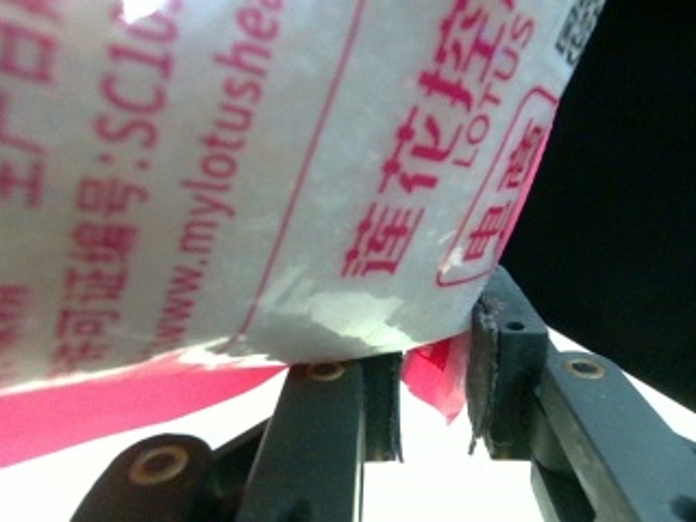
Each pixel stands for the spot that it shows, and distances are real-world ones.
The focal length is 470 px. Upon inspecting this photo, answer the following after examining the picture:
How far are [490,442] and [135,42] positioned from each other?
0.248 feet

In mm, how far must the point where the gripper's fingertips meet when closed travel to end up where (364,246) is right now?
53

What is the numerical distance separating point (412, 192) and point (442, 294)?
0.02 metres

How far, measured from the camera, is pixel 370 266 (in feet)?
0.21

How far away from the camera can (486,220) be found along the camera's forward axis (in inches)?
2.73

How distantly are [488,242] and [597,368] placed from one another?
0.083 feet

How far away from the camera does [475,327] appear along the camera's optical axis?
0.267 feet

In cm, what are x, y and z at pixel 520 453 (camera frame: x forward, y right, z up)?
(8.0, 3.0, -3.4)

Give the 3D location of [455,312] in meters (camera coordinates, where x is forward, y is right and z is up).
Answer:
(0.078, 0.018, -0.009)

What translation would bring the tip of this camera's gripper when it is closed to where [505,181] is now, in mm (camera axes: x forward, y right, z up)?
(-45, 4, 19)

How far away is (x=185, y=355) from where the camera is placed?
0.208 ft

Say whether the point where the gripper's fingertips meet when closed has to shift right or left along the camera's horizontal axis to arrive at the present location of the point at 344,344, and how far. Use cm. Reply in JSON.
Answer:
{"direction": "left", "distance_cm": 2.0}

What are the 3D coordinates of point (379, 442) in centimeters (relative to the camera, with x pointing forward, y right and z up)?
(8.2, 0.6, -3.2)

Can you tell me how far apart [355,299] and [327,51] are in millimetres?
33

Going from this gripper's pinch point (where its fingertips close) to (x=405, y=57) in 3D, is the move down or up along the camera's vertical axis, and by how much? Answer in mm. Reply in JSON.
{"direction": "up", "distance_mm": 30}

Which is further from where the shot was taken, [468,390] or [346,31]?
[468,390]

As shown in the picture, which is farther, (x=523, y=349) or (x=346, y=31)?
(x=523, y=349)

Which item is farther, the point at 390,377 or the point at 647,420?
the point at 390,377

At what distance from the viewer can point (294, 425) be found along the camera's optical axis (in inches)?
2.43

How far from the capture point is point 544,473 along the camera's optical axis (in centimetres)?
7.1

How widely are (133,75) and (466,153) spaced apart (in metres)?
0.04

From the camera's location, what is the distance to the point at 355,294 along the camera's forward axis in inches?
2.65

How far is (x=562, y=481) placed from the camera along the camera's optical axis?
6.8 cm

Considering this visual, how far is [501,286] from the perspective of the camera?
0.09m
